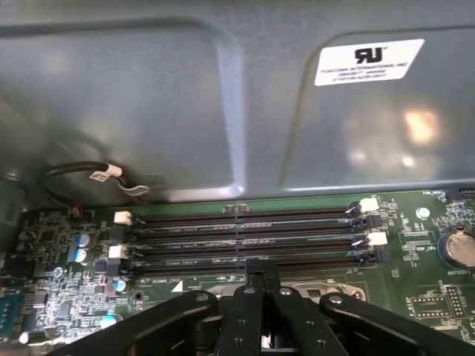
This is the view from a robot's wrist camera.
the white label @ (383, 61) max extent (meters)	0.030
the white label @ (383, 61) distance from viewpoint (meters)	0.092
